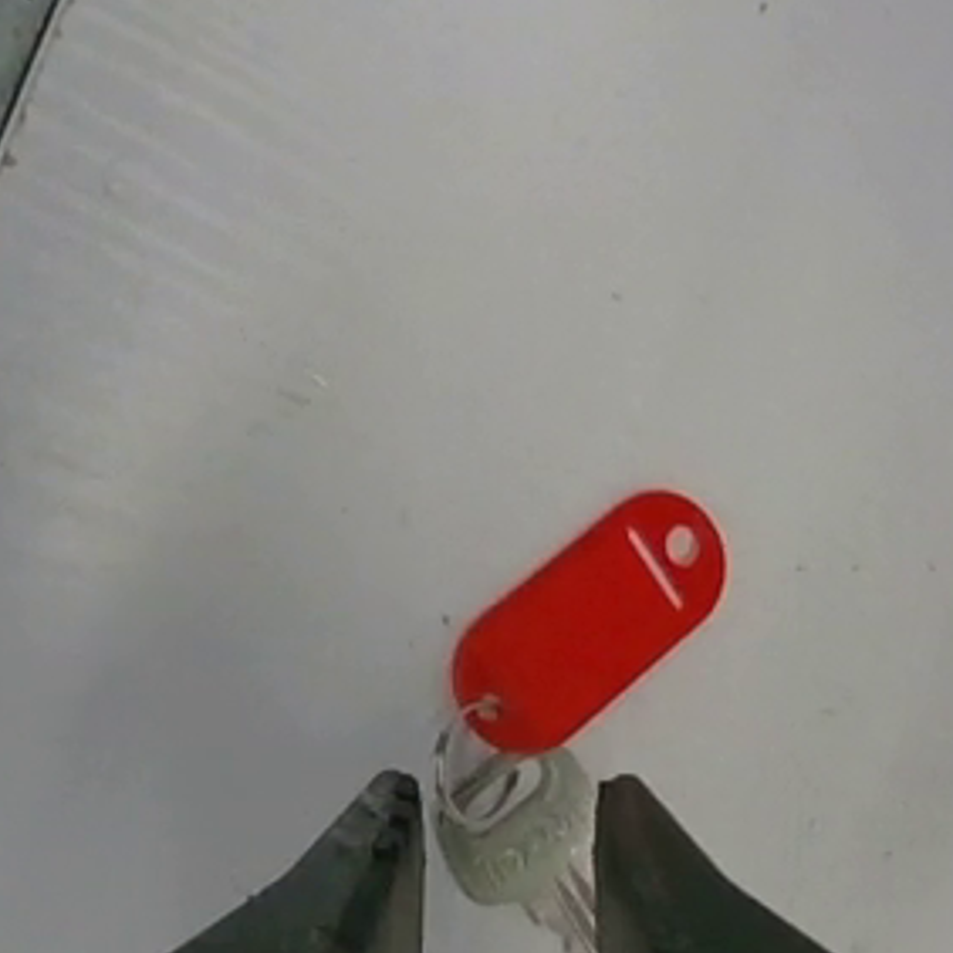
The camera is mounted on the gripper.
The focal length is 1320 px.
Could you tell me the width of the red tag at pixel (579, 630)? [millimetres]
22 millimetres

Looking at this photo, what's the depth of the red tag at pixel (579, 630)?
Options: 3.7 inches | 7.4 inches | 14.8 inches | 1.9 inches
7.4 inches

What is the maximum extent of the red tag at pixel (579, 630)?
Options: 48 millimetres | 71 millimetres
48 millimetres

